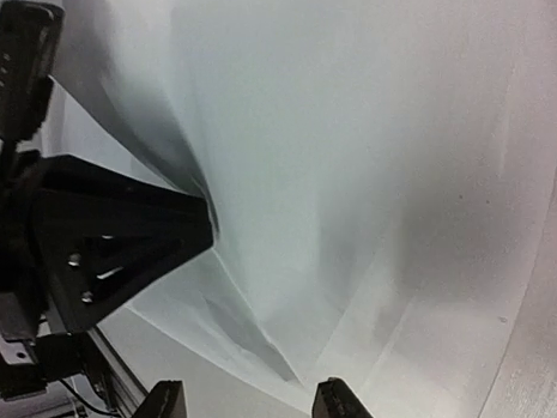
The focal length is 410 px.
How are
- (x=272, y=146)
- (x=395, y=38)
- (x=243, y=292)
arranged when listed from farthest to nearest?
(x=243, y=292)
(x=272, y=146)
(x=395, y=38)

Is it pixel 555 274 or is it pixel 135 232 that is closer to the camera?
pixel 555 274

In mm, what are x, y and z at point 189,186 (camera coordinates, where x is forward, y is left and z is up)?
(210, 46, 12)

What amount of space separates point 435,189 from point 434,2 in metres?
0.05

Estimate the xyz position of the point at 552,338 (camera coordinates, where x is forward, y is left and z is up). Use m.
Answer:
(0.089, -0.072, -0.034)

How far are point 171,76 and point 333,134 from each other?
0.11m

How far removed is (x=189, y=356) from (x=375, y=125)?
20.3 cm

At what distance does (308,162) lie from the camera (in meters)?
0.14

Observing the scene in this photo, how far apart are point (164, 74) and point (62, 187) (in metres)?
0.08

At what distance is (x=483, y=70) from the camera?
91 millimetres

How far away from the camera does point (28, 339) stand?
5.83 inches

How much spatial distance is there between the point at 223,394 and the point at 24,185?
166 millimetres

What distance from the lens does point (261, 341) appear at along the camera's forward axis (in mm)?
189

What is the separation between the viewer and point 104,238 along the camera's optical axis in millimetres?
169

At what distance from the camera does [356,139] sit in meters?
0.13

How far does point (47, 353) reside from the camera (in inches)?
17.33

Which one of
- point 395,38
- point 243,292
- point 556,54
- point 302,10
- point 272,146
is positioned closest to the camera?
point 556,54

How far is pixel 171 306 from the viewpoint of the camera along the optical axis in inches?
10.24

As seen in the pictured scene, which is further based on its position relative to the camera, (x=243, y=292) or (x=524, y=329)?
(x=243, y=292)

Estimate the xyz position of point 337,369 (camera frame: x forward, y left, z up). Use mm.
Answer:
(153, -24, -63)

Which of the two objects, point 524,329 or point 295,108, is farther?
point 295,108

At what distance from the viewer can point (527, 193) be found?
89 mm

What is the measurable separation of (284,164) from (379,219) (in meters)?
0.04
